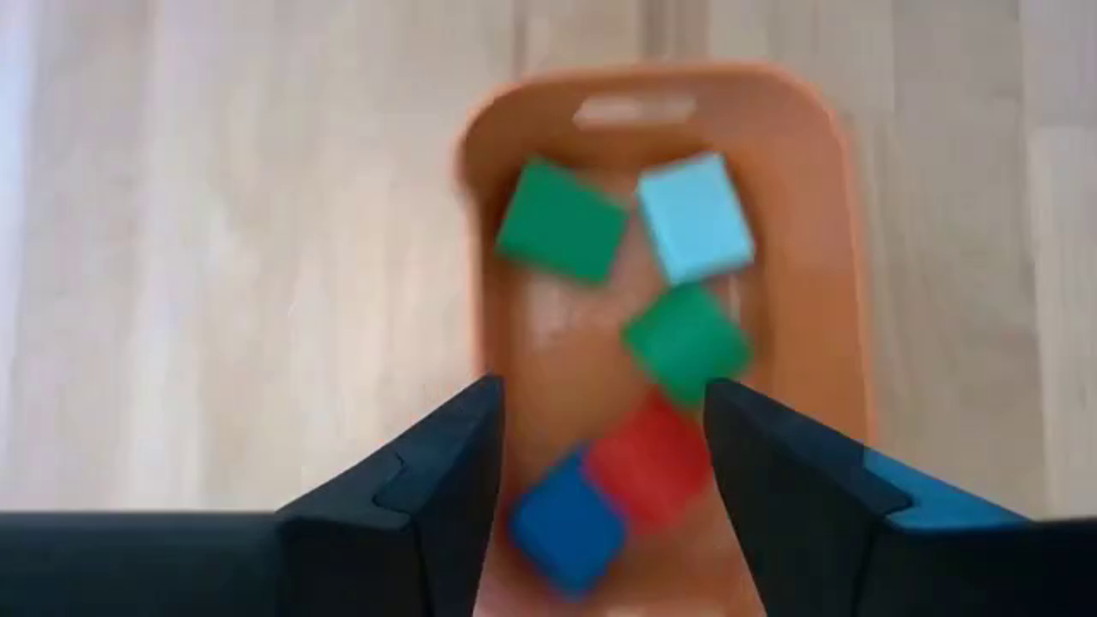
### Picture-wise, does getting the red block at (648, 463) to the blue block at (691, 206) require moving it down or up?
Up

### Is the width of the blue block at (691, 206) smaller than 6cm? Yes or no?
Yes

